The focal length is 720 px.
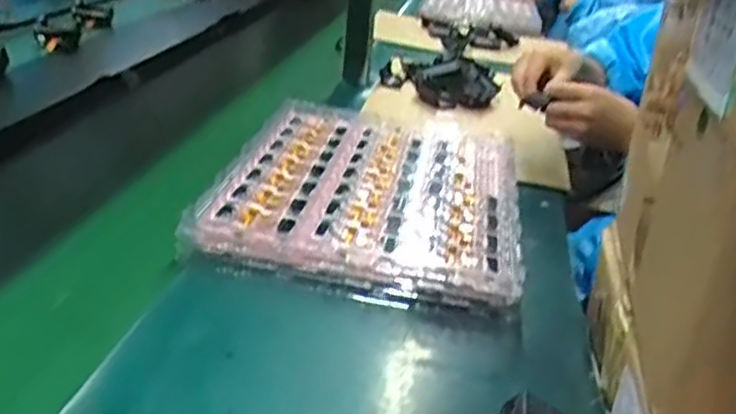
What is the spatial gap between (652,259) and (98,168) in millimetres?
878

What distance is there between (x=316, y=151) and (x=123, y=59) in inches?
33.13

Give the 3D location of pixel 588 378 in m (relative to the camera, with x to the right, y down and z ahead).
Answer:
(0.171, 0.133, 0.563)

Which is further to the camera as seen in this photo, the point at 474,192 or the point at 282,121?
the point at 282,121

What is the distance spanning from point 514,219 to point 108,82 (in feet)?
2.24

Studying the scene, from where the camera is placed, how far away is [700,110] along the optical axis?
1.379 feet

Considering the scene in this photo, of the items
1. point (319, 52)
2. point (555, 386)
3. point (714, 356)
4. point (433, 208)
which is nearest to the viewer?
point (714, 356)

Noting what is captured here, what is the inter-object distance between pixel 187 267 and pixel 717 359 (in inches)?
16.50

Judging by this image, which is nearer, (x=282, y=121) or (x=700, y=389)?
(x=700, y=389)

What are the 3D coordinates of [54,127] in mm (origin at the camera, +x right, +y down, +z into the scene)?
(-462, -117, 1067)

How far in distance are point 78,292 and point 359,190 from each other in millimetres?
283

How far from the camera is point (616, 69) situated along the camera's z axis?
3.398ft

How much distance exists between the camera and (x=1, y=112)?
114.5 cm

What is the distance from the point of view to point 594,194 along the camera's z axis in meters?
1.93

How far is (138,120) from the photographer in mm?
1133

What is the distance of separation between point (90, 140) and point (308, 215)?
0.57 m

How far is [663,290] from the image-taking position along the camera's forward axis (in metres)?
0.49

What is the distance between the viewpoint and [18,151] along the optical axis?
3.419 ft

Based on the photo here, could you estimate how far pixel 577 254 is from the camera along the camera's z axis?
3.785 ft

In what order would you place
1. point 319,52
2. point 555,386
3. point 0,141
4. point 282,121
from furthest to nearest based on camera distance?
point 319,52 → point 0,141 → point 282,121 → point 555,386

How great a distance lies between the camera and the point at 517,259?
2.086 ft

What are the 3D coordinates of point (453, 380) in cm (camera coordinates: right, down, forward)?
(6.5, 13.1, 54.7)

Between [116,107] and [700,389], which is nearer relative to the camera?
[700,389]
